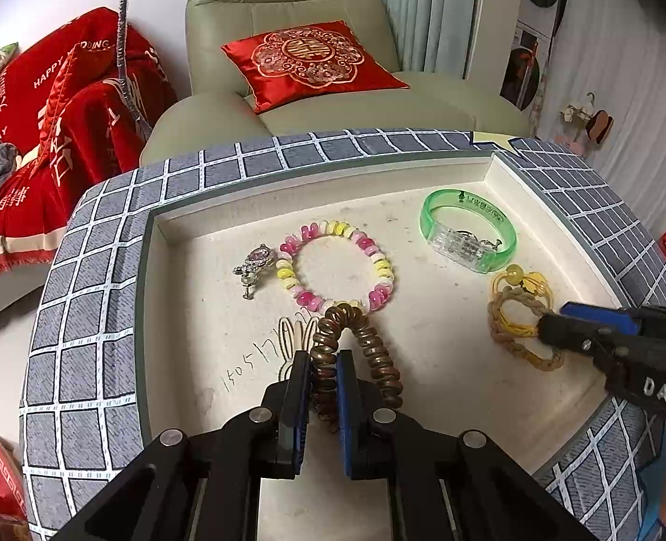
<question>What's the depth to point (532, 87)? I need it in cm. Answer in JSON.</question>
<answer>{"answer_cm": 128.6}</answer>
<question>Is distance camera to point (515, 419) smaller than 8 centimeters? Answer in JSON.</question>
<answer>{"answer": false}</answer>
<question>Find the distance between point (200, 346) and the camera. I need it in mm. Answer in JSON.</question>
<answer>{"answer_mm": 137}</answer>
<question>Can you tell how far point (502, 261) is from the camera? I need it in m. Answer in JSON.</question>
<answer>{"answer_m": 0.171}</answer>
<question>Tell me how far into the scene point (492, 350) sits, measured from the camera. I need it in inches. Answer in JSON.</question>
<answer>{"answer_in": 5.5}</answer>
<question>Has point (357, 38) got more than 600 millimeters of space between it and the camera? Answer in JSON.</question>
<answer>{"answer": true}</answer>
